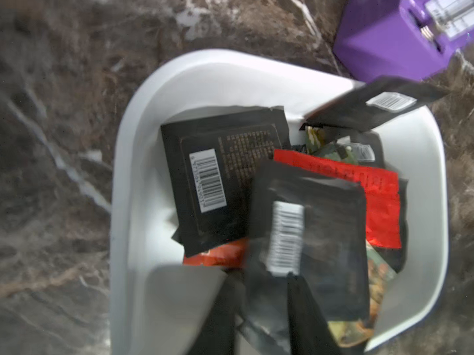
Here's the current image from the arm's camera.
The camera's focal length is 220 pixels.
Need to align with the barcode near [206, 170]: what's my horizontal and vertical correction in inches? Use signs: + is right and down. [-1.5, -0.7]
Along the tool's pointing axis, how far past the tip is the barcode near [206, 170] in inches? 2.3
